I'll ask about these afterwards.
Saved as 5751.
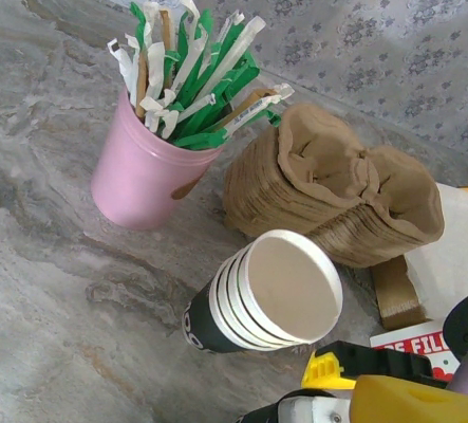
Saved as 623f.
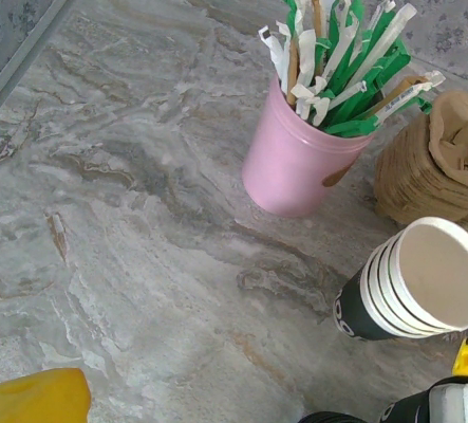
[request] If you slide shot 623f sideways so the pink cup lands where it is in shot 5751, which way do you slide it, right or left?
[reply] left
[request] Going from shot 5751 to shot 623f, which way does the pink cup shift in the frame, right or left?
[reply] right
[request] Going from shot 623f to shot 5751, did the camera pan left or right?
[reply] right
